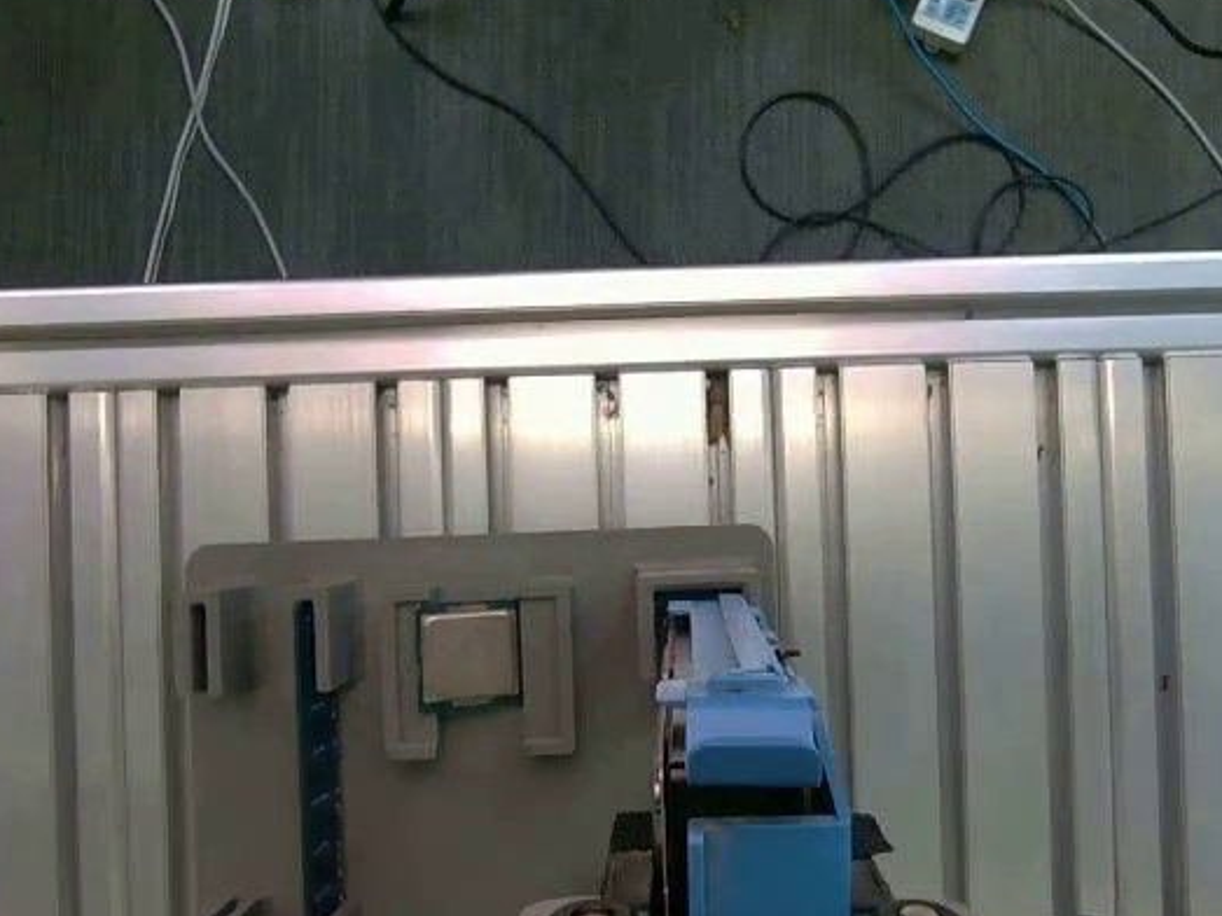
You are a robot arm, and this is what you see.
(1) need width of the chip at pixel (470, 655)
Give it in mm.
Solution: 32 mm
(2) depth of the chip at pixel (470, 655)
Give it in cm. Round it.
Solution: 32 cm
